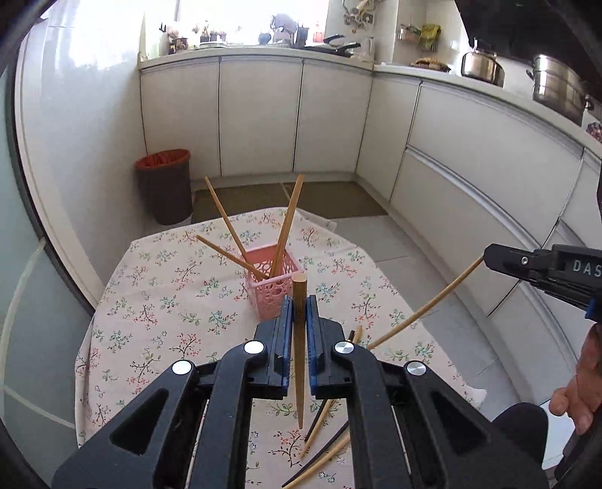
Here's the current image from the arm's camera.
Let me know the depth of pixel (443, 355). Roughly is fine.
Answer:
Roughly 33 cm.
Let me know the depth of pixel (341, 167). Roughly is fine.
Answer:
Roughly 135 cm.
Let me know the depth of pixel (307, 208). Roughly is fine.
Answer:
Roughly 116 cm.
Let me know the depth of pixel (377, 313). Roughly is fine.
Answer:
Roughly 40 cm.
